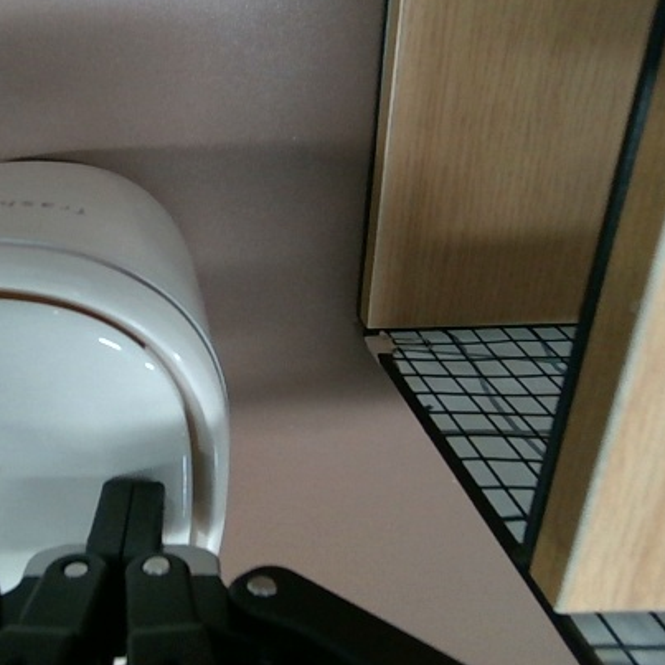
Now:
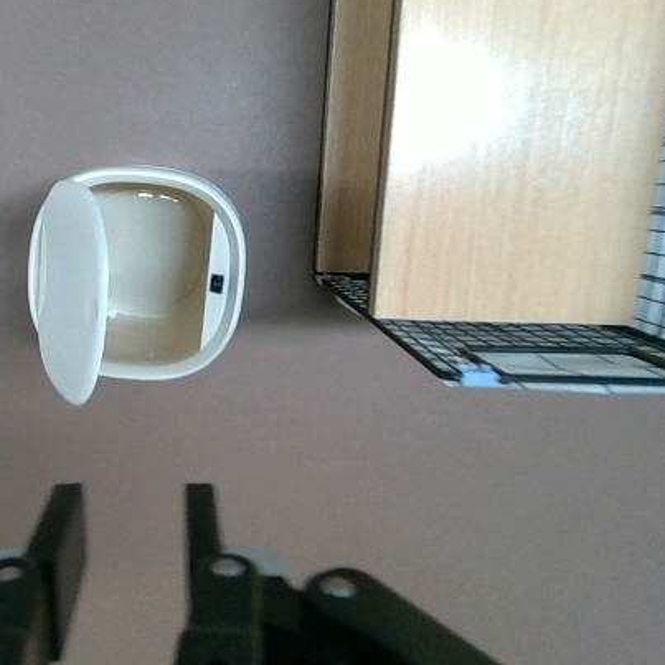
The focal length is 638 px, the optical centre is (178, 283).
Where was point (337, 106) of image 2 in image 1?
[416, 7]
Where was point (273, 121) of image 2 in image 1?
[280, 43]
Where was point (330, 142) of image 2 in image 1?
[400, 86]
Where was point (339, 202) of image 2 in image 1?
[413, 201]
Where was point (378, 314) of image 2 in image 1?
[569, 610]
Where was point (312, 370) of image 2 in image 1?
[353, 468]
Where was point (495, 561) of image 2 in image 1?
out of view
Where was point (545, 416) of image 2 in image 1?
out of view
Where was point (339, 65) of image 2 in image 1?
out of view
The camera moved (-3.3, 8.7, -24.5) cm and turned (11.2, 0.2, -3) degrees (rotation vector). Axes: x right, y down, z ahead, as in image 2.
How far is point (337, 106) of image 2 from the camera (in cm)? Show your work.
In image 1: (416, 7)
Lens distortion: small
Without the rotation = (416, 7) rotated by (-11.2, -0.2, 3) degrees = (410, 157)
Disparity in x = 410 - 337 = 73 px
Pixels from centre = 410 - 178 = 232 px
Depth = (focal length * move right - pixels from centre * move ahead) / disparity = (638 * (-3.3) - 232 * (-24.5)) / 73 = (-2105.4 - (-5684)) / 73 = 3578.6 / 73 = 49.0 cm
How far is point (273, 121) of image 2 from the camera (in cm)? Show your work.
In image 1: (280, 43)
Lens distortion: small
Without the rotation = (280, 43) rotated by (-11.2, -0.2, 3) degrees = (281, 182)
Disparity in y = 182 - 121 = 61 px
Pixels from centre = 182 - 283 = -101 px
Depth = (focal length * move down - pixels from centre * move ahead) / disparity = (638 * 8.7 - (-101) * (-24.5)) / 61 = (5550.6 - 2474.5) / 61 = 3076.1 / 61 = 50.4 cm
